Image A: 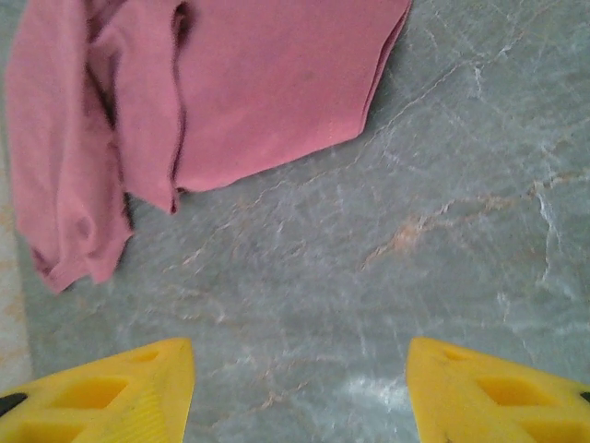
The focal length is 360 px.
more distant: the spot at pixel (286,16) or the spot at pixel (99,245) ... The spot at pixel (99,245)
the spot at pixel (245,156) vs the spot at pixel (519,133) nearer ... The spot at pixel (519,133)
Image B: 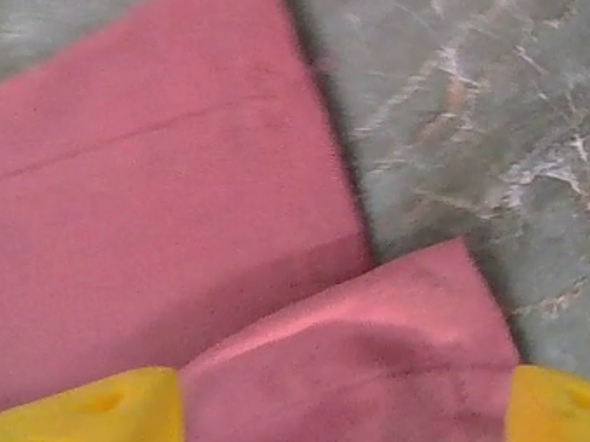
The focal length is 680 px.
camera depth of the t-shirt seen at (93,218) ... 7.5 inches
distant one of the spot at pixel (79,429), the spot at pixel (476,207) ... The spot at pixel (476,207)
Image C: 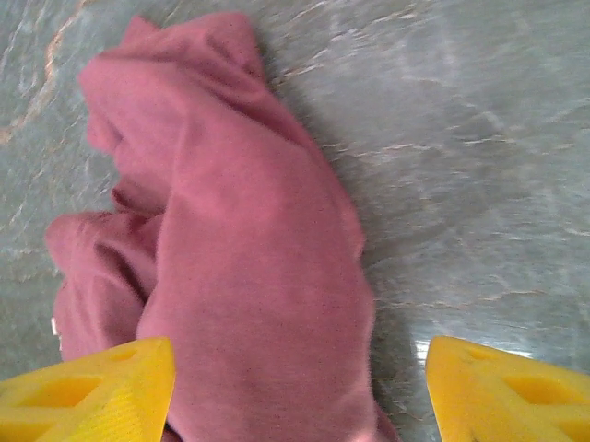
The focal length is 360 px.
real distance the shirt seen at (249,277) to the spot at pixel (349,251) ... 1.5 inches
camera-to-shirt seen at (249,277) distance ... 4.7 inches
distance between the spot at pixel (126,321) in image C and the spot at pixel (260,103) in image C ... 4.3 inches
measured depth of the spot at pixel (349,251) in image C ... 5.3 inches
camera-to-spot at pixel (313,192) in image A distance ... 8.5 inches
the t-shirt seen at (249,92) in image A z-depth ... 8.5 inches
